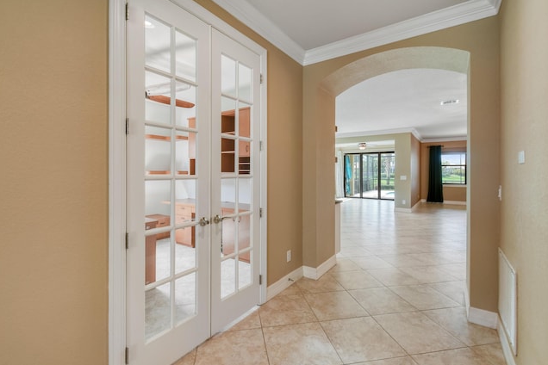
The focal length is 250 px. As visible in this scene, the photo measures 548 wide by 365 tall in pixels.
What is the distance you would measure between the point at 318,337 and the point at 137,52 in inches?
93.4

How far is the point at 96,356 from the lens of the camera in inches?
52.2

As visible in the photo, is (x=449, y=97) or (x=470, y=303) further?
(x=449, y=97)

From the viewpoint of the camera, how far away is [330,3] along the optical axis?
7.02 ft

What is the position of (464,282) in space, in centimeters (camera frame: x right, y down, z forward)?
(227, 119, 296)

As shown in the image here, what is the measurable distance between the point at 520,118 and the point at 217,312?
2.46m

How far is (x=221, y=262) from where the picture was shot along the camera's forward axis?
6.76 ft

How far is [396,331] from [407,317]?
294 mm

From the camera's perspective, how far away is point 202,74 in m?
1.87

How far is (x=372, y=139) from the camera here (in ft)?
29.1

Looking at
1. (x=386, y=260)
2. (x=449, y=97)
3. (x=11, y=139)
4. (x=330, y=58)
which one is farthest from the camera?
(x=449, y=97)

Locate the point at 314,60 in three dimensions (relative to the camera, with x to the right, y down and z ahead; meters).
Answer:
(0.50, -1.49, 3.04)

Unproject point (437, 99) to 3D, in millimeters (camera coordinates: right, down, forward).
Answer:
(3300, -1680, 5027)

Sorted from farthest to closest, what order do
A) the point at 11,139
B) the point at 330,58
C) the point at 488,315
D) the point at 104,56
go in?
the point at 330,58
the point at 488,315
the point at 104,56
the point at 11,139

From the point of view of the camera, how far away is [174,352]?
1.69 meters

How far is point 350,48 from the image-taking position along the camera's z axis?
2.76 metres

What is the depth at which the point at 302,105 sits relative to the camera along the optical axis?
10.3 ft

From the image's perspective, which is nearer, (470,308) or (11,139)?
(11,139)

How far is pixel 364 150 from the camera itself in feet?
39.9

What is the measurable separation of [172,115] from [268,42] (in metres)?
1.47

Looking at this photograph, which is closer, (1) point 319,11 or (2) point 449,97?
(1) point 319,11

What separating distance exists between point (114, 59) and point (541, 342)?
8.19ft

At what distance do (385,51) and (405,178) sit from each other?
6.78 meters
